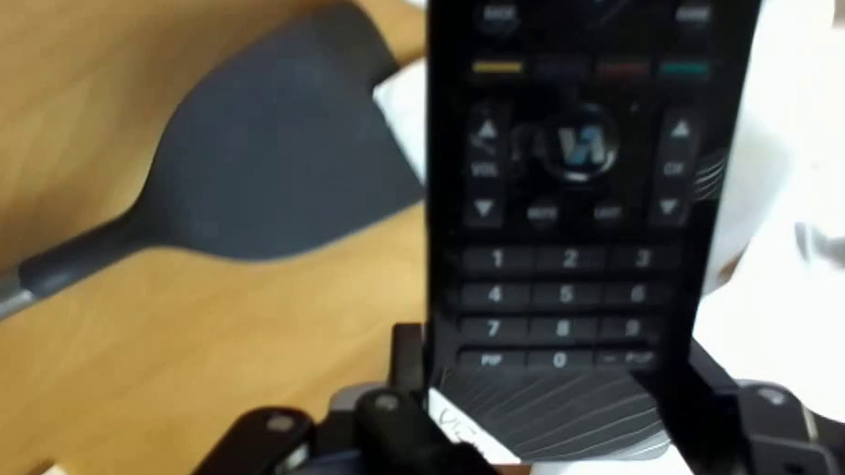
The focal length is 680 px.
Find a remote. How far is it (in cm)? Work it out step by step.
Pixel: (590, 31)
Edge pixels: (428, 198), (718, 201)
Apparent span = sqrt((718 - 428)^2 + (201 - 198)^2) = 290 px
Real span ≈ 5.4 cm
Distance = focal length * real span / apparent span = 680 * 5.4 / 290 = 12.7 cm
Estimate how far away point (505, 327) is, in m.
0.137
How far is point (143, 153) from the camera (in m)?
0.303
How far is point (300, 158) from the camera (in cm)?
29.0
